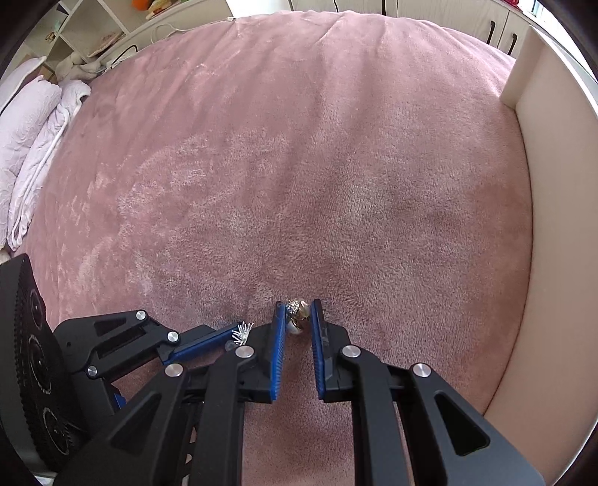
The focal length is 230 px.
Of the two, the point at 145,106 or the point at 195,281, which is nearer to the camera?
the point at 195,281

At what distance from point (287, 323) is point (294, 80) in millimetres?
190

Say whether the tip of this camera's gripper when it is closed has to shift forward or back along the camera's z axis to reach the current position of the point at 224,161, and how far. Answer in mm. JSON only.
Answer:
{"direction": "forward", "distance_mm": 29}

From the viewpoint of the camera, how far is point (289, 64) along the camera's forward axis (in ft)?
0.549

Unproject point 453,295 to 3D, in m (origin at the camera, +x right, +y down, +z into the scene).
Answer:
(0.088, 0.026, 0.107)

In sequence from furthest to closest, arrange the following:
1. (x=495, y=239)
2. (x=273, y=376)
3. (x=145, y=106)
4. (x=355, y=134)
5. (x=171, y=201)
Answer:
(x=145, y=106), (x=171, y=201), (x=355, y=134), (x=495, y=239), (x=273, y=376)

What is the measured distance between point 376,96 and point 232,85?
13.9cm

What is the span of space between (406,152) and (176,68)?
13.05 inches

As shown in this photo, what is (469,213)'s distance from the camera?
0.369ft

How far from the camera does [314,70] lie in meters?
0.158

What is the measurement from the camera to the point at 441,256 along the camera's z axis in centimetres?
11.3

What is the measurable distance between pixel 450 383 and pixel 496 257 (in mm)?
81

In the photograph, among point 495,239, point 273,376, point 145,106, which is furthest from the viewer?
point 145,106

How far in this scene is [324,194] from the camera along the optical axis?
13.6cm

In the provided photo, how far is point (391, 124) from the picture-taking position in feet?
0.435

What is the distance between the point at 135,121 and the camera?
0.212 metres

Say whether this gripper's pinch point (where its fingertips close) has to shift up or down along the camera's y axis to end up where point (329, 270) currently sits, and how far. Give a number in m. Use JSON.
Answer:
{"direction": "up", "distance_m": 0.024}

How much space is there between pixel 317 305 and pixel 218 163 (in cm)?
12.5

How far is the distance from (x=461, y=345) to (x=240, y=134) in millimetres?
210

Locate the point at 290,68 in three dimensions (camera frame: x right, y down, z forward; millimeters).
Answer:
(-8, -169, 166)

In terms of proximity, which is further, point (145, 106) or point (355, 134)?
point (145, 106)

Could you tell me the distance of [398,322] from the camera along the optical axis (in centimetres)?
11.3

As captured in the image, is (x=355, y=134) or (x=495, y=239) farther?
(x=355, y=134)

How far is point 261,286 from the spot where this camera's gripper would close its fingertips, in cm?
2.8

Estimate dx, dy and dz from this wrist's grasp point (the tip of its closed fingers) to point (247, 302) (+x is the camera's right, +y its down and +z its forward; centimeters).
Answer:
(-3.2, -0.4, 0.6)

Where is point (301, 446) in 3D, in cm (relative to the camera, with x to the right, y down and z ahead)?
(0.2, 12.4, 10.5)

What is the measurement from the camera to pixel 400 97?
5.28 inches
